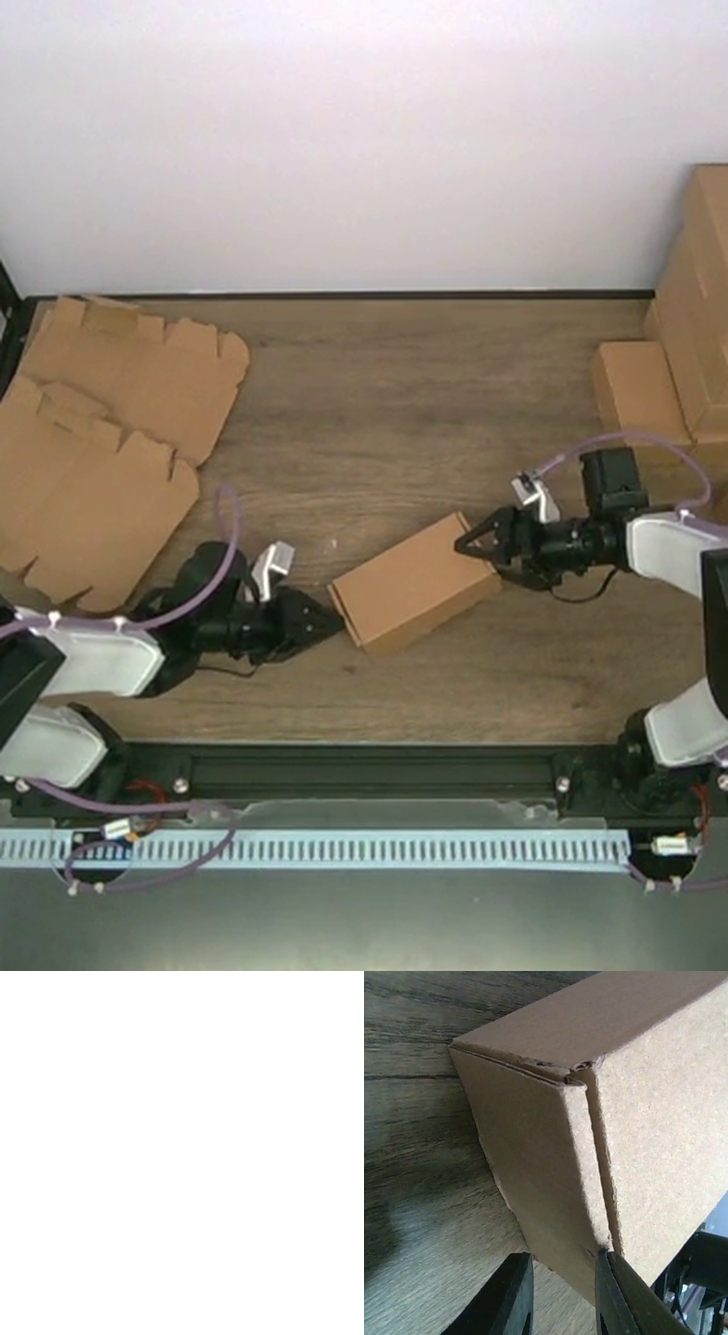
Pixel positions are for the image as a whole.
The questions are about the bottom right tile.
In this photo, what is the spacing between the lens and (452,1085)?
10.4 cm

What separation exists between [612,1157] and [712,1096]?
4.7 cm

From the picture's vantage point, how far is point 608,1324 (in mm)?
74

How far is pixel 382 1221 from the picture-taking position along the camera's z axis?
0.303ft

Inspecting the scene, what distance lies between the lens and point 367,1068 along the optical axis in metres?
0.083

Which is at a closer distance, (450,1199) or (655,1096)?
(655,1096)

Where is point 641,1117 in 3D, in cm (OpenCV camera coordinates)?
(2.2, -0.8, 8.2)

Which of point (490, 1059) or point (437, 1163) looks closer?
point (490, 1059)

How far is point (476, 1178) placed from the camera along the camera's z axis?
119 millimetres

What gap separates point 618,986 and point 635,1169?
0.201 feet

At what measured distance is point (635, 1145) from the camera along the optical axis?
0.084 meters

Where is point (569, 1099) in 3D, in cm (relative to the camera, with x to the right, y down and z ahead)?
(0.4, -1.0, 6.7)

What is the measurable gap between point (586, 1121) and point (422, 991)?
5.6cm

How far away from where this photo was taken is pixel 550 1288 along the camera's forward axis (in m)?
0.173

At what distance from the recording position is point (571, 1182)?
82 millimetres

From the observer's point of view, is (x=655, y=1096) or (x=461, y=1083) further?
(x=461, y=1083)
